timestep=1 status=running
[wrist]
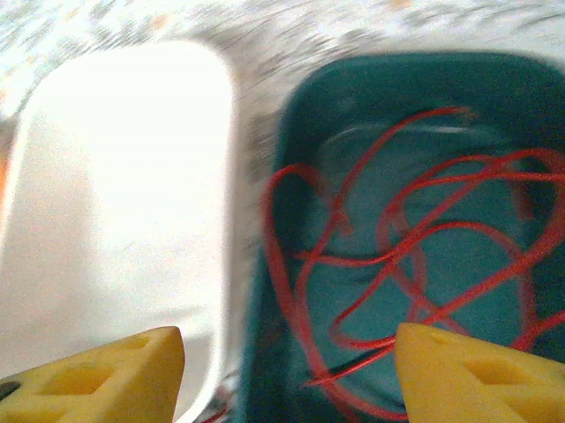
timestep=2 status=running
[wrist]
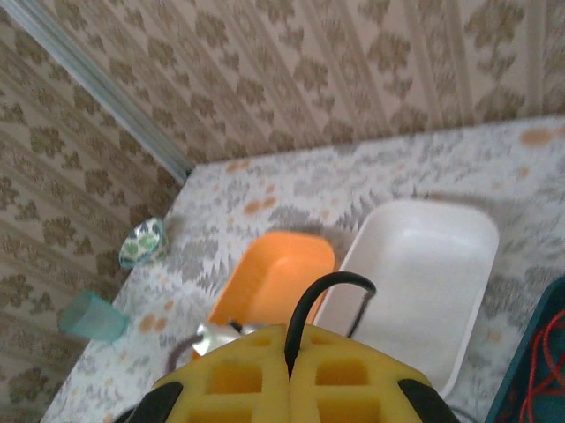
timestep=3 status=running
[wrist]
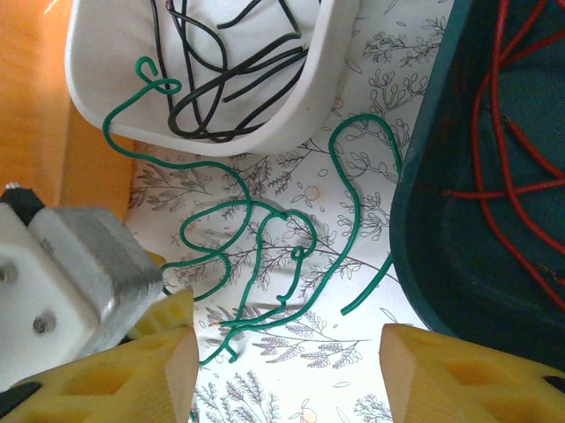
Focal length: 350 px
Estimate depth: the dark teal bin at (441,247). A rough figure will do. About 7 inches.
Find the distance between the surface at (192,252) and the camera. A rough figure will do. About 10 inches.
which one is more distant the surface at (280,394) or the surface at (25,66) The surface at (25,66).
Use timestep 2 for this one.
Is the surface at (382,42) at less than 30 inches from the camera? Yes.
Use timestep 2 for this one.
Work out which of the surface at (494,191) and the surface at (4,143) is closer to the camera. The surface at (494,191).
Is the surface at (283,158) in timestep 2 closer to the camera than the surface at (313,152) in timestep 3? No.
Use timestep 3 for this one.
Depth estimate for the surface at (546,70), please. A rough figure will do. About 6 inches.
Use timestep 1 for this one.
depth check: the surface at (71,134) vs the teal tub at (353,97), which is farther The surface at (71,134).
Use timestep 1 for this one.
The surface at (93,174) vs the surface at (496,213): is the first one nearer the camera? No.
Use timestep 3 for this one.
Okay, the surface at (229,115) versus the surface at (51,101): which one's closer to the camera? The surface at (229,115).
